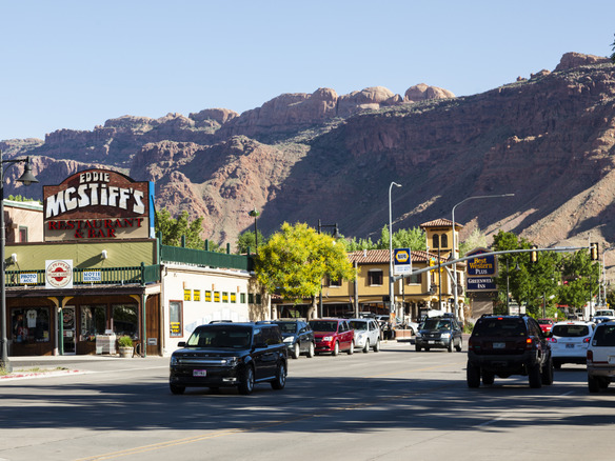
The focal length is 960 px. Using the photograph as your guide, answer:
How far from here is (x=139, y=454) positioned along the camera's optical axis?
13375 millimetres

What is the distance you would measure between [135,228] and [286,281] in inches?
588

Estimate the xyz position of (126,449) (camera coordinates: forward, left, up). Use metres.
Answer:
(13.80, 2.61, -3.18)

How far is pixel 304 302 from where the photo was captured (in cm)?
7785

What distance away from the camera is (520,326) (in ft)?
84.7

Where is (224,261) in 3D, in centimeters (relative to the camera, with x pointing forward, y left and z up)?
(5971, 516, -194)

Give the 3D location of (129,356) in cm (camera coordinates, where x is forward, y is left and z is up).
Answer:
(4782, 895, -631)

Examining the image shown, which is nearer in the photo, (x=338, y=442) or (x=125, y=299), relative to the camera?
(x=338, y=442)

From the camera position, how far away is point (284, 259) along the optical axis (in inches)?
2590

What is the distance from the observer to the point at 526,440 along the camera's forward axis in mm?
14837

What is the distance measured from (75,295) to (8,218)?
9.17 m

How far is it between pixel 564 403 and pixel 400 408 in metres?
3.93

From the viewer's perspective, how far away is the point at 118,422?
17.6m

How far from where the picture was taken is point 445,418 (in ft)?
59.9

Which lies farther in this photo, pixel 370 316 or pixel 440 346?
pixel 370 316

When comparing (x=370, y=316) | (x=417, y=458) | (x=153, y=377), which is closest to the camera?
(x=417, y=458)

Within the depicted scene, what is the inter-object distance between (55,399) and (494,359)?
11367mm

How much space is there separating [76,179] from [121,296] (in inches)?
324

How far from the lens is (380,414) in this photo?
19168 mm

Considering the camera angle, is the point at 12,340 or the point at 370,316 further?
the point at 370,316

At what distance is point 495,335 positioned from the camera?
2562cm

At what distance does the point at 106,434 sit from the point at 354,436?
4.09 meters

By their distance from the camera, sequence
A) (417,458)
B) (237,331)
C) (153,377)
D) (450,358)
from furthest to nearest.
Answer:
(450,358)
(153,377)
(237,331)
(417,458)
